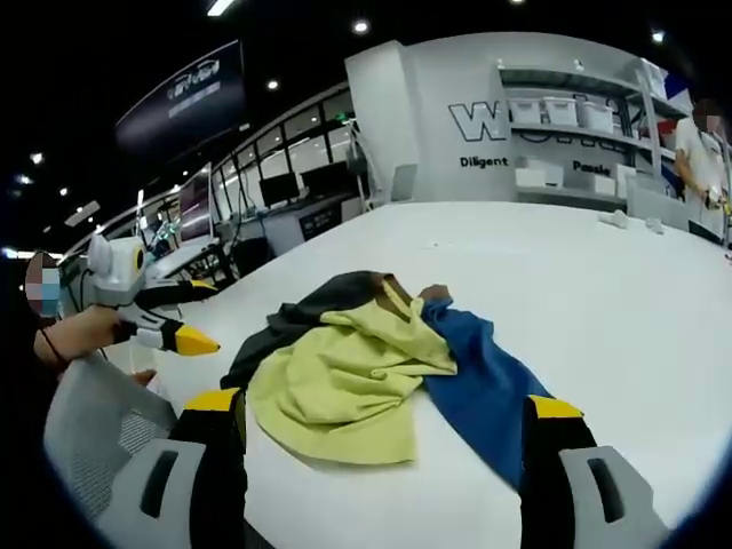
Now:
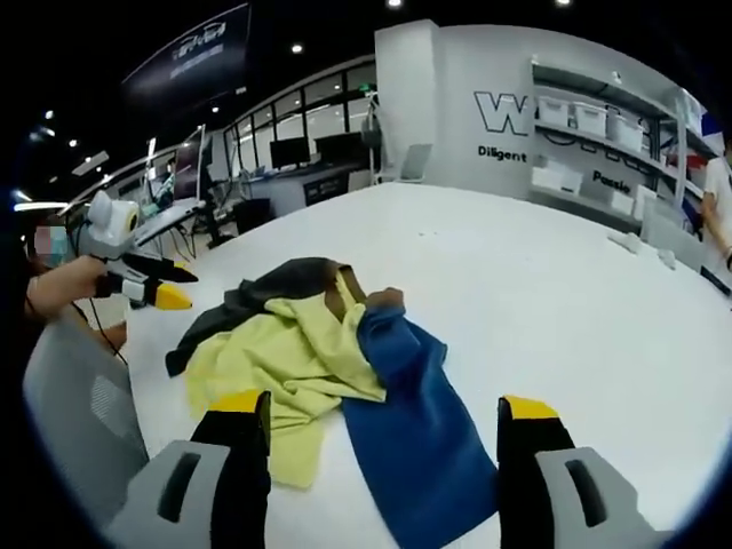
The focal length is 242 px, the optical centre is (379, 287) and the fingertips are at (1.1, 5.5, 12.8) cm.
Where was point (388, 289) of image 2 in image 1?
[434, 286]
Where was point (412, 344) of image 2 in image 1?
[470, 321]
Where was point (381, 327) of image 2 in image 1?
[440, 313]
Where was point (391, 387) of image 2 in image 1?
[460, 360]
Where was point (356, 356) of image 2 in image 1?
[432, 335]
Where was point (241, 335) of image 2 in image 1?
[305, 347]
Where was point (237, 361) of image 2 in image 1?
[311, 368]
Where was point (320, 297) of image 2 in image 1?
[372, 303]
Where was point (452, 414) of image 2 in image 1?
[515, 372]
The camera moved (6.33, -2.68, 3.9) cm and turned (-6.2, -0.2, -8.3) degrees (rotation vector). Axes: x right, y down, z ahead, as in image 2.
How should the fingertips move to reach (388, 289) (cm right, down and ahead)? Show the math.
Same point in image 1: (434, 286)
Lens distortion: small
Corrected for the turn = (434, 286) rotated by (6.2, 0.2, 8.3) degrees = (437, 268)
Parallax in x = 437 - 388 = 49 px
Pixels from centre = 437 - 379 = 58 px
Depth = (focal length × move right - pixels from centre × move ahead) / parallax = (242 × 6.33 - 58 × 3.9) / 49 = (1531.86 - 226.2) / 49 = 1305.66 / 49 = 26.6 cm
Right of the camera = (x - centre x) × depth / focal length = (388 - 379) × 26.6 / 242 = 1.0 cm
Down from the camera = (y - centre y) × depth / focal length = (289 - 287) × 26.6 / 242 = 0.2 cm
Offset = (right, down, depth) - fingertips = (1.0, 0.2, 26.6) - (1.1, 5.5, 12.8) = (-0.1, -5.3, 13.8) cm
Between the fingers? no
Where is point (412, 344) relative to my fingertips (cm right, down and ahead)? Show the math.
Same point in image 1: (470, 321)
Lens distortion: too large to triangulate
Depth ≈ 20.2 cm
Right of the camera = (x - centre x) × depth / focal length = (412 - 379) × 20.2 / 242 = 2.8 cm
Down from the camera = (y - centre y) × depth / focal length = (344 - 287) × 20.2 / 242 = 4.8 cm
Offset = (right, down, depth) - fingertips = (2.8, 4.8, 20.2) - (1.1, 5.5, 12.8) = (1.7, -0.7, 7.4) cm
Between the fingers? no
